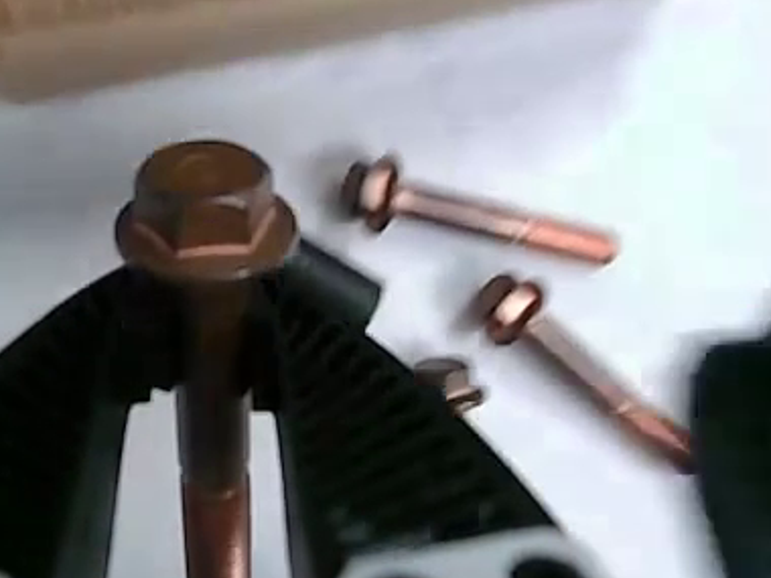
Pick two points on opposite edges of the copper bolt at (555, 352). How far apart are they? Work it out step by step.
Real span ~ 6.8 cm
Opposite edges: (486, 283), (660, 457)
Span in the image = sqrt((660 - 486)**2 + (457 - 283)**2) = 246 px
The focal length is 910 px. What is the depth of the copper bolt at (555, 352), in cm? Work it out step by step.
Depth = focal length * real span / span in the image = 910 * 6.8 / 246 = 25.2 cm
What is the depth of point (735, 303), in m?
0.25
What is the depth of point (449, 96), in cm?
24.7
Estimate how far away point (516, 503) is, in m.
0.08
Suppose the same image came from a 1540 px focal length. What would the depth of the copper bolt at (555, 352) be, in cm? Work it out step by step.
Depth = focal length * real span / span in the image = 1540 * 6.8 / 246 = 42.6 cm
